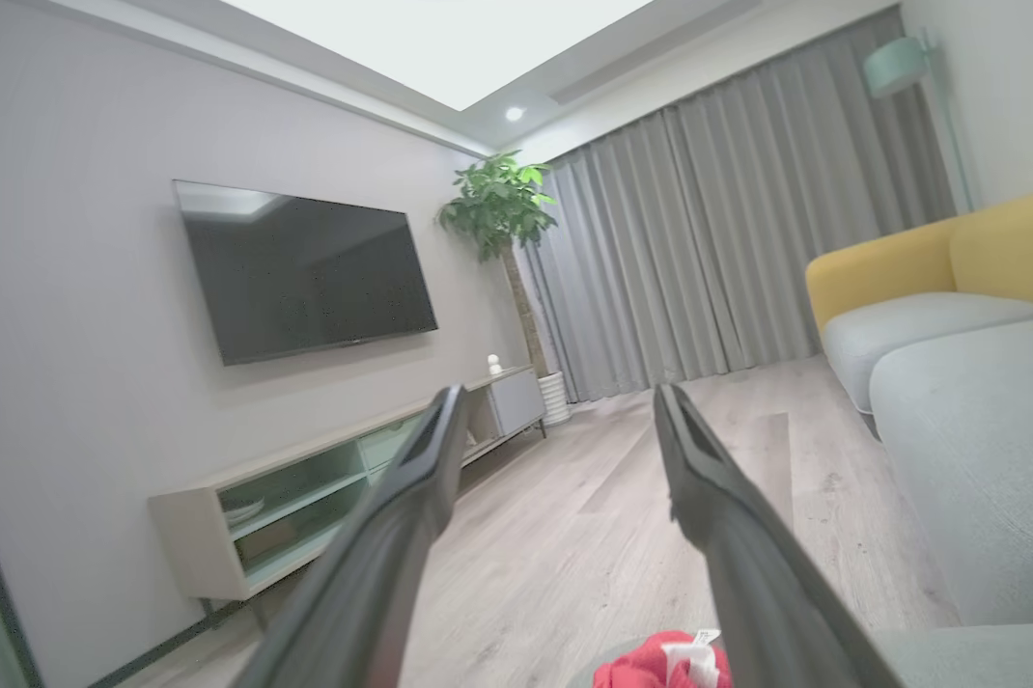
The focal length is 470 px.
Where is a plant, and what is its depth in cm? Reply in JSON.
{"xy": [501, 201], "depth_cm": 308.4}
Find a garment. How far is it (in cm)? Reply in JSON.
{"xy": [659, 664], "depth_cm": 27.7}
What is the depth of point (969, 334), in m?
1.17
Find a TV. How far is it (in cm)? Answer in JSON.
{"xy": [302, 269], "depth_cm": 207.8}
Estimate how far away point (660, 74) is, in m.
3.37
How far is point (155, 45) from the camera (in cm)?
180.3
